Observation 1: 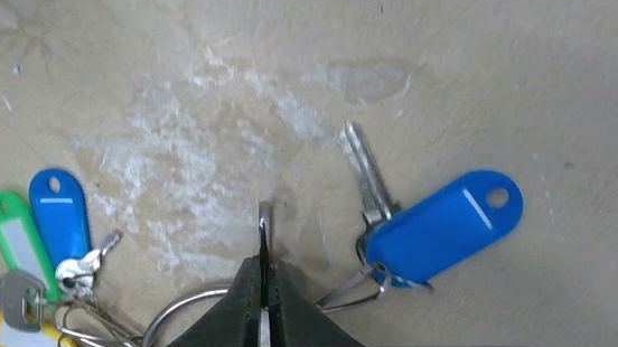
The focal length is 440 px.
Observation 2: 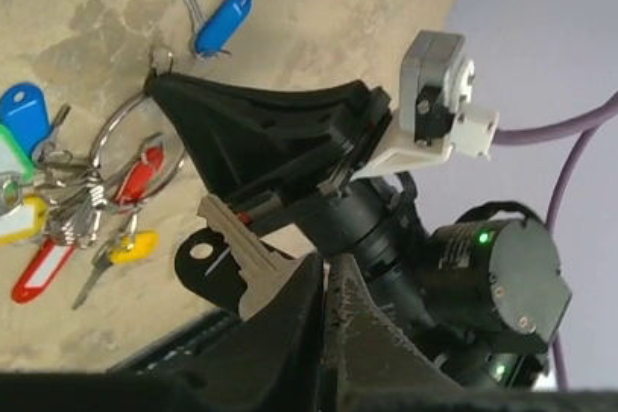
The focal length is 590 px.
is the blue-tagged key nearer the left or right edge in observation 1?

left

